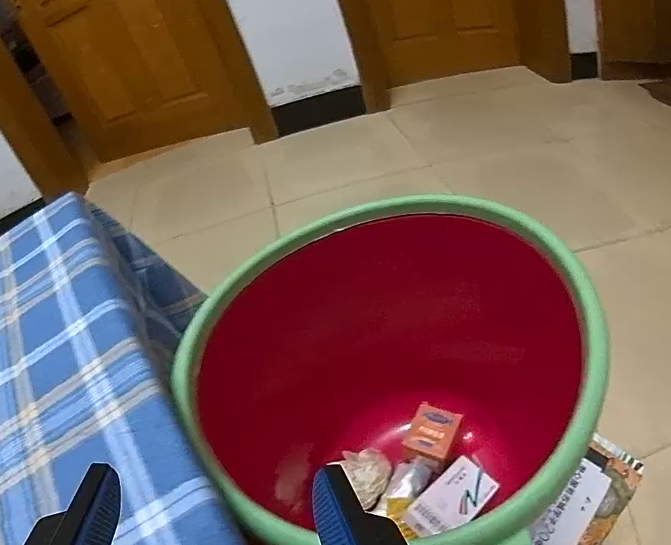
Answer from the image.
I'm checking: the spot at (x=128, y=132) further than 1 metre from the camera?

Yes.

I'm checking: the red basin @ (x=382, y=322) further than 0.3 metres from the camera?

Yes.

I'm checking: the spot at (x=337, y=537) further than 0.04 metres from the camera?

Yes.

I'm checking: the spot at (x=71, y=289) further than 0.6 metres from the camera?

No.

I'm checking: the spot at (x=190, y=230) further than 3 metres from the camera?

No.

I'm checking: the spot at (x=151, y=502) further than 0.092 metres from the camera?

Yes.

